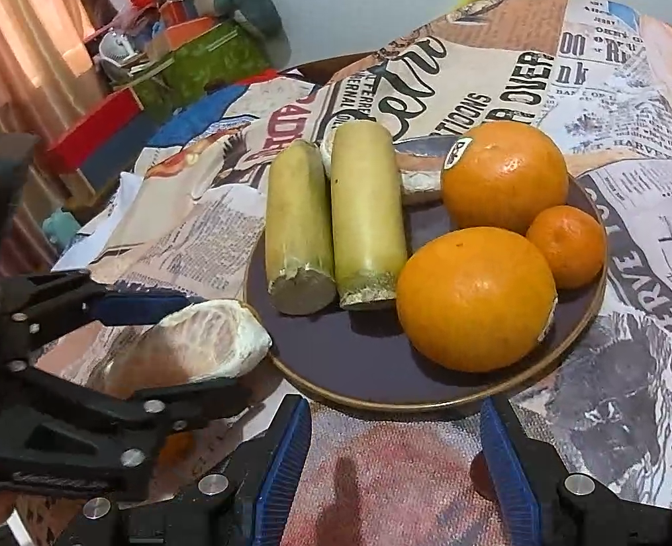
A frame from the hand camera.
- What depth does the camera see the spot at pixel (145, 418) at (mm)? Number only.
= 127
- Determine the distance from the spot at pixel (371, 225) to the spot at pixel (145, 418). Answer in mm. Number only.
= 129
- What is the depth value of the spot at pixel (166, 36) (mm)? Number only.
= 1243
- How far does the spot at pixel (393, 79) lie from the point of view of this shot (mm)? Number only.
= 404
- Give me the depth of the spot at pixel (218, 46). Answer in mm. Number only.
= 1393
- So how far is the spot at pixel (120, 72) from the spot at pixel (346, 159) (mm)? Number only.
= 1754
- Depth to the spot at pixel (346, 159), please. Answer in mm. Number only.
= 215
